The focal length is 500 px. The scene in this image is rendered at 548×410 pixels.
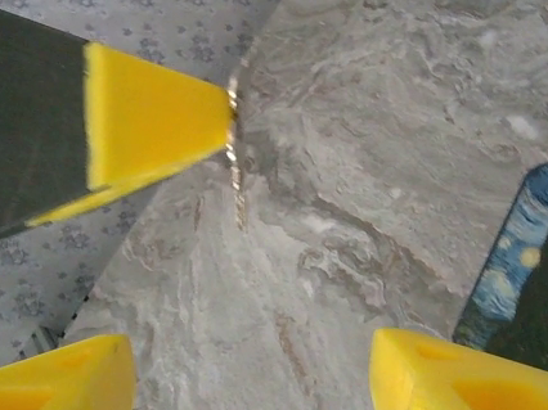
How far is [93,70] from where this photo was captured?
113 millimetres

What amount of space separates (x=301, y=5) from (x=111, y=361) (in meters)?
0.702

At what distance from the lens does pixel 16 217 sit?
4.77 inches

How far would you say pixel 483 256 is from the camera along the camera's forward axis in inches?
14.97

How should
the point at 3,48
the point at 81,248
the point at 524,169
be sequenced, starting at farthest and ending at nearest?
the point at 81,248 → the point at 524,169 → the point at 3,48

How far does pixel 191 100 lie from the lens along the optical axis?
0.125 metres

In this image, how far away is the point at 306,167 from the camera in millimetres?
541

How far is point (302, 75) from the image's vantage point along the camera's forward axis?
624mm

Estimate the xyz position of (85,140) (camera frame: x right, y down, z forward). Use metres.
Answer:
(-0.044, -0.015, 0.115)

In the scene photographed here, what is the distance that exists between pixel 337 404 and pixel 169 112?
334 mm

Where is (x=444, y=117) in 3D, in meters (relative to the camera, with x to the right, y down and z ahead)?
(0.154, -0.080, 0.460)

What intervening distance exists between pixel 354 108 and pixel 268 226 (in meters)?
0.156

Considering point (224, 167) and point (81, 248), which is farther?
point (81, 248)

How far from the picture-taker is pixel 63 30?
644 millimetres

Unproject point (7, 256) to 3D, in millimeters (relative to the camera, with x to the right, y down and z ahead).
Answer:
(-370, 72, 681)

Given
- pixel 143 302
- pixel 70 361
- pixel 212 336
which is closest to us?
pixel 70 361

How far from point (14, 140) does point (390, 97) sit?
445mm

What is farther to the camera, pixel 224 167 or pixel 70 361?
pixel 224 167

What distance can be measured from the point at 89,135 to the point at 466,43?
1.498 feet

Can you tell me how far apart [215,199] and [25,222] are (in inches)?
19.36

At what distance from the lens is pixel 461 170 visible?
16.70 inches

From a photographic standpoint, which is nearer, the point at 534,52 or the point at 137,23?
the point at 534,52

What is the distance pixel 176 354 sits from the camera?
0.530 m
